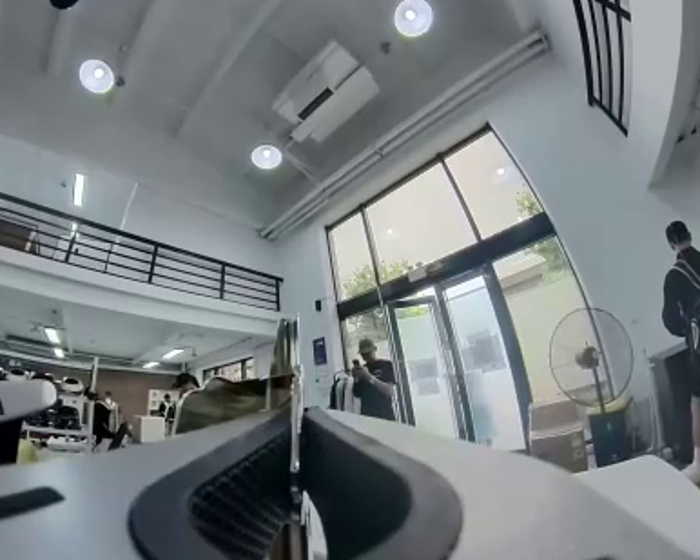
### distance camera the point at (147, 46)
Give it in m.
2.769 m

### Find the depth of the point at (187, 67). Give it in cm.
334.9 cm

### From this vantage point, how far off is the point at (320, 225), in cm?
537.4 cm

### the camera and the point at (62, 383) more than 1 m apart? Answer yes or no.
Yes

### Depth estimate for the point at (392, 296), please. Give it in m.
4.241 m

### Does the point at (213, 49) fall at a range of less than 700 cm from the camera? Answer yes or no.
Yes

